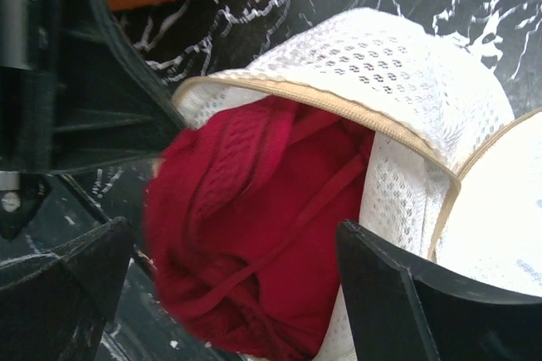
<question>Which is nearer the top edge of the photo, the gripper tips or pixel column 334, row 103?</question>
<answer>pixel column 334, row 103</answer>
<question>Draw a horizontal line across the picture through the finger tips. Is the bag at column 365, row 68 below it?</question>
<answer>no</answer>
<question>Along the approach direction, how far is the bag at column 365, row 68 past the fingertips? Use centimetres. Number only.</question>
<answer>3.5</answer>
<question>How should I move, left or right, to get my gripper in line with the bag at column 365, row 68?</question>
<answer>right</answer>
